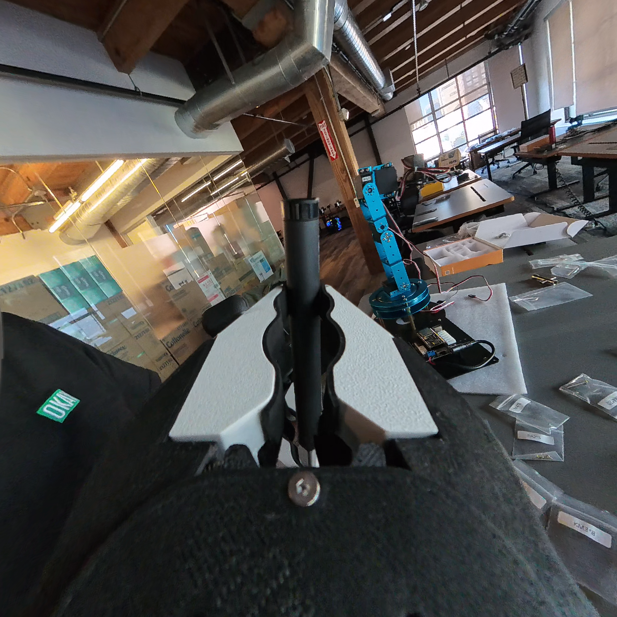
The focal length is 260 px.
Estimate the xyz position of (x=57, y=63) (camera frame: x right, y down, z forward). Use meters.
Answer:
(-1.970, -1.927, 2.033)

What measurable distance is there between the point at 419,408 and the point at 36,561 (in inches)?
12.31

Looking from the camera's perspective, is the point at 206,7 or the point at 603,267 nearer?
the point at 603,267

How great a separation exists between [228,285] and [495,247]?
8.813 ft

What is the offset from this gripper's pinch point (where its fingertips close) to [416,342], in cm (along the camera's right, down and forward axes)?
(19.2, 7.3, 30.0)

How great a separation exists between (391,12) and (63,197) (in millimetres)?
5305

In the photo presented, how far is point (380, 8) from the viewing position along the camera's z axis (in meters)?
3.533

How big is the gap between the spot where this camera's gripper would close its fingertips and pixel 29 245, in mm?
5463

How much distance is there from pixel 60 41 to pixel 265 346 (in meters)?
3.547

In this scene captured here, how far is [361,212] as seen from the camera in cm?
355.0

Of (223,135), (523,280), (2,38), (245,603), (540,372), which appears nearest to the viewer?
(245,603)

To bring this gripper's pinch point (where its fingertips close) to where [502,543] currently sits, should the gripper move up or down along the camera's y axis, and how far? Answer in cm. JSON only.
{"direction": "down", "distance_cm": 5.3}

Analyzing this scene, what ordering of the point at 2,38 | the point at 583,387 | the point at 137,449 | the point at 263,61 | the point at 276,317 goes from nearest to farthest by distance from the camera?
the point at 137,449, the point at 276,317, the point at 583,387, the point at 2,38, the point at 263,61

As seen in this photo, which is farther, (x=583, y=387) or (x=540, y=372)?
(x=540, y=372)

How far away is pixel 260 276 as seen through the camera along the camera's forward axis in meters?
3.738

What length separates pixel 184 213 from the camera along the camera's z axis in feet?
9.542

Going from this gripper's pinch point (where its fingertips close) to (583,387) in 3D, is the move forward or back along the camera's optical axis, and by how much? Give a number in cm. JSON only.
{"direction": "forward", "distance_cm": 15.2}

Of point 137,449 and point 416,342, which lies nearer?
point 137,449

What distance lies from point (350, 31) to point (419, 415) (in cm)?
429.9

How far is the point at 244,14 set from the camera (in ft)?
6.900

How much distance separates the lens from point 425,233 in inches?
104.63

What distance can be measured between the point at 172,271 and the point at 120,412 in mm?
2608

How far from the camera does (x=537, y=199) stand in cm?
379.5

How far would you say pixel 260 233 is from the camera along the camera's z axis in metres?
3.944

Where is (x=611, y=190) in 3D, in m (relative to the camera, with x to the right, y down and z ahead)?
(2.994, -1.170, 2.559)

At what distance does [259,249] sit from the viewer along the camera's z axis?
12.617ft

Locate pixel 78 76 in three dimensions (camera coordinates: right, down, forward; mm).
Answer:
(-1907, -1921, 2147)
